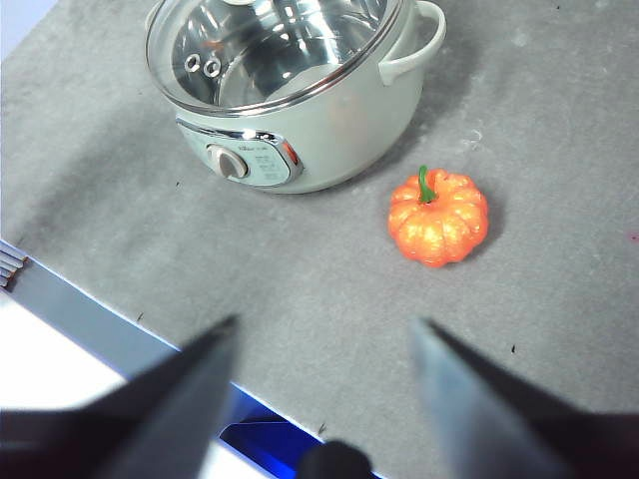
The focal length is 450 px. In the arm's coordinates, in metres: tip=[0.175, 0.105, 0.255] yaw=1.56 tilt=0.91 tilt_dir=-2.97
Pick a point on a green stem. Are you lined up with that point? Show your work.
Green stem: pixel (429, 195)
Going straight down, the gripper lands at: (400, 430)
Error right in the image ≈ 0.042 m
Error up in the image ≈ 0.167 m
Image right, in the arm's axes = (cos(yaw), sin(yaw)) = (cos(1.56), sin(1.56)) = (0.011, 1.000)
Image up, in the arm's axes = (-sin(yaw), cos(yaw)) = (-1.000, 0.011)
Move = error right × image right + error up × image up = 0.042 × (0.011, 1.000) + 0.167 × (-1.000, 0.011) = (-0.167, 0.044) m
New position = tip + move = (0.175, 0.105) + (-0.167, 0.044) = (0.008, 0.149) m
Distance to move = √((-0.167)² + 0.044²) = 0.173 m
Lined up (within 0.02 m)? 0.173 ≥ 0.02, so no
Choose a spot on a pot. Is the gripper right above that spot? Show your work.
Pot: pixel (333, 107)
Going straight down, the gripper lands at: (400, 430)
Error right in the image ≈ -0.024 m
Error up in the image ≈ 0.223 m
Image right, in the arm's axes = (cos(yaw), sin(yaw)) = (cos(1.56), sin(1.56)) = (0.011, 1.000)
Image up, in the arm's axes = (-sin(yaw), cos(yaw)) = (-1.000, 0.011)
Move = error right × image right + error up × image up = -0.024 × (0.011, 1.000) + 0.223 × (-1.000, 0.011) = (-0.223, -0.022) m
New position = tip + move = (0.175, 0.105) + (-0.223, -0.022) = (-0.048, 0.083) m
Distance to move = √((-0.223)² + (-0.022)²) = 0.224 m
Lined up (within 0.02 m)? 0.224 ≥ 0.02, so no
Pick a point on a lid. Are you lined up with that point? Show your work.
Lid: pixel (225, 57)
Going straight down, the gripper lands at: (400, 430)
Error right in the image ≈ -0.158 m
Error up in the image ≈ 0.378 m
Image right, in the arm's axes = (cos(yaw), sin(yaw)) = (cos(1.56), sin(1.56)) = (0.011, 1.000)
Image up, in the arm's axes = (-sin(yaw), cos(yaw)) = (-1.000, 0.011)
Move = error right × image right + error up × image up = -0.158 × (0.011, 1.000) + 0.378 × (-1.000, 0.011) = (-0.380, -0.154) m
New position = tip + move = (0.175, 0.105) + (-0.380, -0.154) = (-0.205, -0.049) m
Distance to move = √((-0.380)² + (-0.154)²) = 0.410 m
Lined up (within 0.02 m)? 0.410 ≥ 0.02, so no
